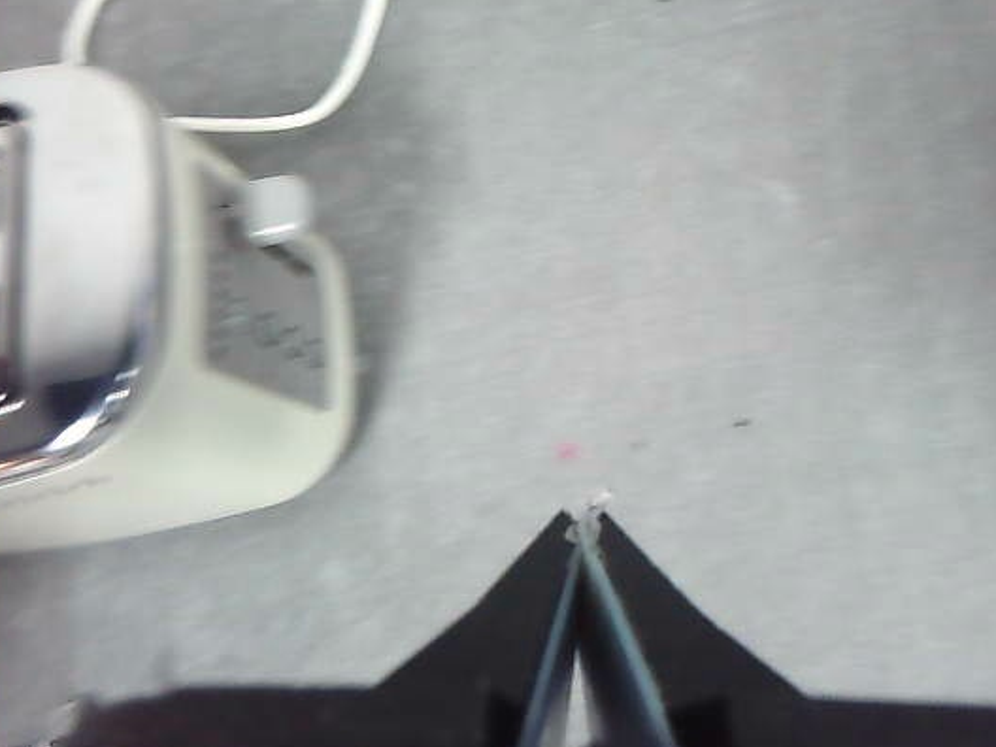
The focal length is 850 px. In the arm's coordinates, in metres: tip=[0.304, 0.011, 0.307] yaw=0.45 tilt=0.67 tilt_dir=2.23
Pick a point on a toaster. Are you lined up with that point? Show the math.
Toaster: at (168, 378)
Going straight down, the gripper lands at: (688, 587)
Gap right in the image ≈ -0.164 m
Gap up in the image ≈ 0.063 m
Image right, in the arm's axes = (cos(yaw), sin(yaw)) = (cos(0.45), sin(0.45)) = (0.900, 0.435)
Image up, in the arm's axes = (-sin(yaw), cos(yaw)) = (-0.435, 0.900)
Move = gap right × image right + gap up × image up = -0.164 × (0.900, 0.435) + 0.063 × (-0.435, 0.900) = (-0.175, -0.015) m
Target = tip + move = (0.304, 0.011) + (-0.175, -0.015) = (0.129, -0.004) m
Length of the move = √((-0.175)² + (-0.015)²) = 0.176 m
Lined up (within 0.02 m)? 0.176 ≥ 0.02, so no
